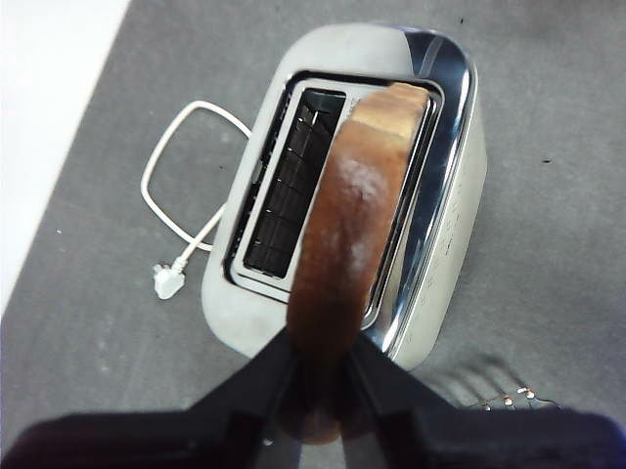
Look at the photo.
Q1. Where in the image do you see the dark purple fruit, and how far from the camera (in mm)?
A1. no dark purple fruit visible

